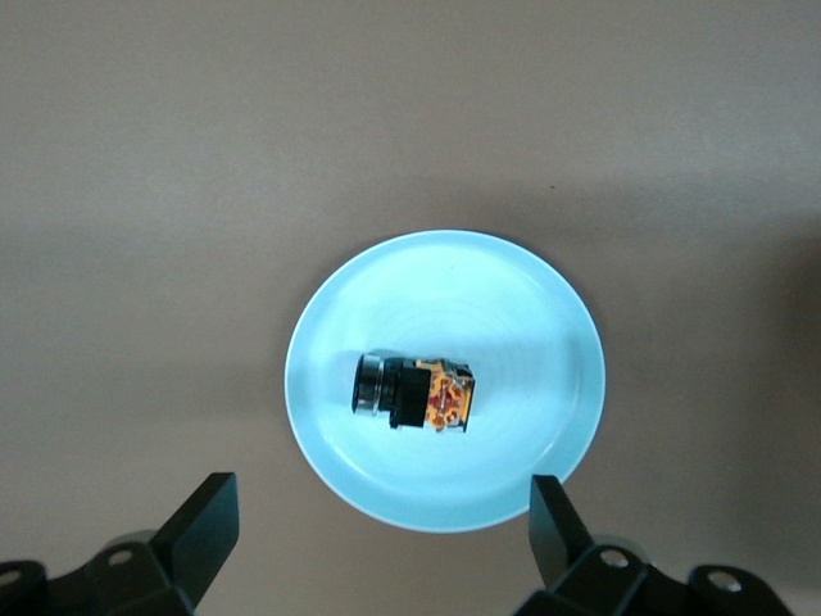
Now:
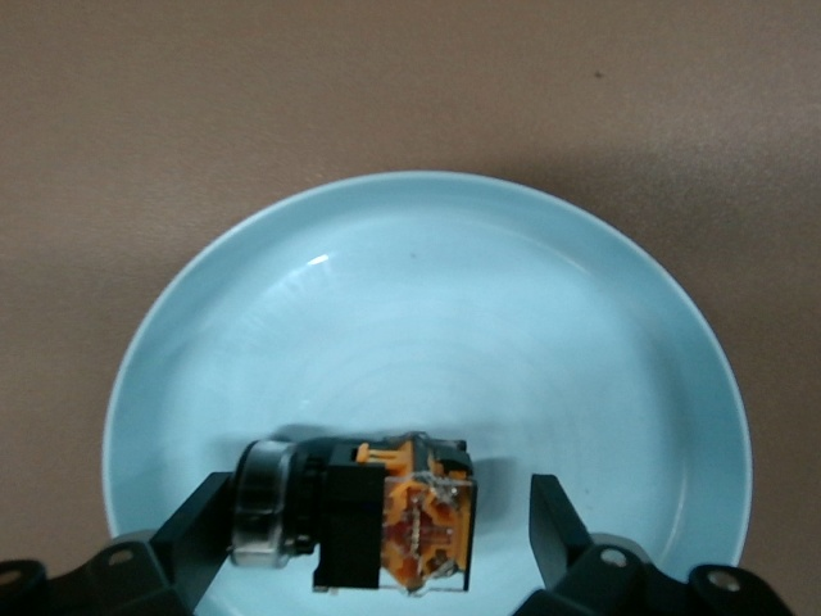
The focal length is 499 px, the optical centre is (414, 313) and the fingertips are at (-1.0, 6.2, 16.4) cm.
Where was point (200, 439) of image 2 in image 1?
[329, 352]
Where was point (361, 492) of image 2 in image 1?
[418, 381]
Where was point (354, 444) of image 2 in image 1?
[413, 360]
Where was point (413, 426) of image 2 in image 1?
[442, 354]
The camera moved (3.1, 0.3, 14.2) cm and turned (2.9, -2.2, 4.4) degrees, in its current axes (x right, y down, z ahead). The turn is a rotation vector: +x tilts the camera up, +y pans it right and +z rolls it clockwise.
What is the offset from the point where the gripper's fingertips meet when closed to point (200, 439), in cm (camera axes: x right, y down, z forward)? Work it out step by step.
Match in image 1: (329, 352)
Lens distortion: small
With the camera's turn undone = (329, 352) rotated by (-2.9, 2.2, -4.4) degrees = (352, 383)
Shift in x = 352 - 200 = 152 px
Pixels from centre = 352 - 414 = -62 px
Depth = (focal length * move right - pixels from centre * move ahead) / shift = (499 * 3.1 - (-62) * 14.2) / 152 = (1546.9 - (-880.4)) / 152 = 2427.3 / 152 = 16.0 cm
Right of the camera = (x - centre x) * depth / focal length = (200 - 414) * 16.0 / 499 = -6.9 cm
Down from the camera = (y - centre y) * depth / focal length = (439 - 313) * 16.0 / 499 = 4.0 cm
Offset = (right, down, depth) - fingertips = (-6.9, 4.0, 16.0) - (-1.0, 6.2, 16.4) = (-5.9, -2.2, -0.4) cm
Would closing now pinch that exact spot? no
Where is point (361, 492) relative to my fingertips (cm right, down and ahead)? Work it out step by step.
Match in image 1: (418, 381)
Lens distortion: small
With the camera's turn undone = (418, 381) rotated by (-2.9, 2.2, -4.4) degrees = (444, 406)
Shift in y = 406 - 492 = -86 px
Pixels from centre = 406 - 313 = 93 px
Depth = (focal length * move down - pixels from centre * move ahead) / shift = (499 * 0.3 - 93 * 14.2) / (-86) = (149.7 - 1320.6) / (-86) = -1170.9 / (-86) = 13.6 cm
Right of the camera = (x - centre x) * depth / focal length = (361 - 414) * 13.6 / 499 = -1.4 cm
Down from the camera = (y - centre y) * depth / focal length = (492 - 313) * 13.6 / 499 = 4.9 cm
Offset = (right, down, depth) - fingertips = (-1.4, 4.9, 13.6) - (-1.0, 6.2, 16.4) = (-0.4, -1.3, -2.8) cm
Would closing now pinch that exact spot? maybe
